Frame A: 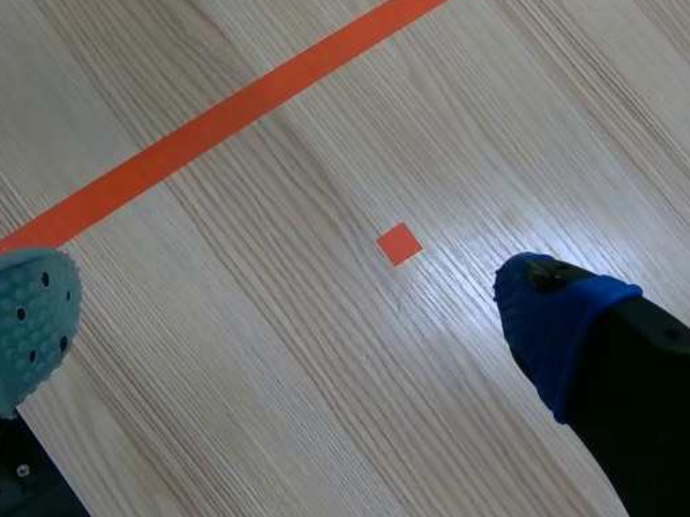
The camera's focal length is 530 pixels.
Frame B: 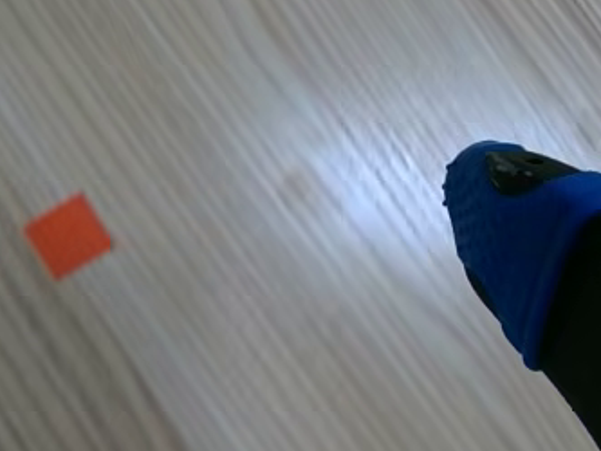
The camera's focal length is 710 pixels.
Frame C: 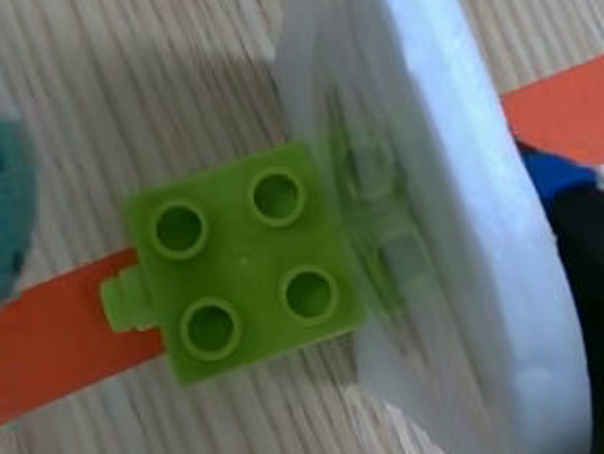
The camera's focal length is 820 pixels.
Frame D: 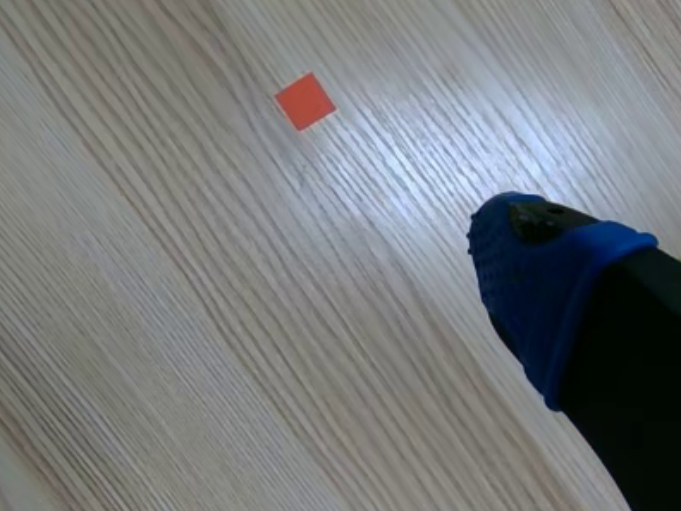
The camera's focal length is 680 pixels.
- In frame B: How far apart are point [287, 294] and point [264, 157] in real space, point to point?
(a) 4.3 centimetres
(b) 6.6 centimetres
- (a)
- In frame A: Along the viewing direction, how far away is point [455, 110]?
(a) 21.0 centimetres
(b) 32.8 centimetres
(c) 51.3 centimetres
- (b)
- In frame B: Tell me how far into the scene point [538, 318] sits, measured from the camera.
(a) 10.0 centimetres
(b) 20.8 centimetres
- (a)
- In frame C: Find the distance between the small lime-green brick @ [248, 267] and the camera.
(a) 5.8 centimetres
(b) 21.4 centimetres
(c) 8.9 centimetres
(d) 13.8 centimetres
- (d)
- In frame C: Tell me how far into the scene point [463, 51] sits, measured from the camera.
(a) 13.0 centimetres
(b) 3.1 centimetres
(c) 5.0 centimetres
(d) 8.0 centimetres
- (d)
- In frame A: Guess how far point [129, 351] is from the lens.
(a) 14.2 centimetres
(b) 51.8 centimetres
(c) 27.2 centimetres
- (c)
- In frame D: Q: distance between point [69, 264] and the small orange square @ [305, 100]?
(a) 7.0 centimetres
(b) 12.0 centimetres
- (b)
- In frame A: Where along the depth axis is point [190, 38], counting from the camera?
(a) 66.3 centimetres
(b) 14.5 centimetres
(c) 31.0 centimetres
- (c)
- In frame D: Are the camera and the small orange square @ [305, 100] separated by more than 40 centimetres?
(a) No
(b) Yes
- (a)
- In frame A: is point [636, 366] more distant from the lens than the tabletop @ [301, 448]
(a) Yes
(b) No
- (b)
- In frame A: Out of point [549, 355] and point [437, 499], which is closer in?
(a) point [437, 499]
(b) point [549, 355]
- (b)
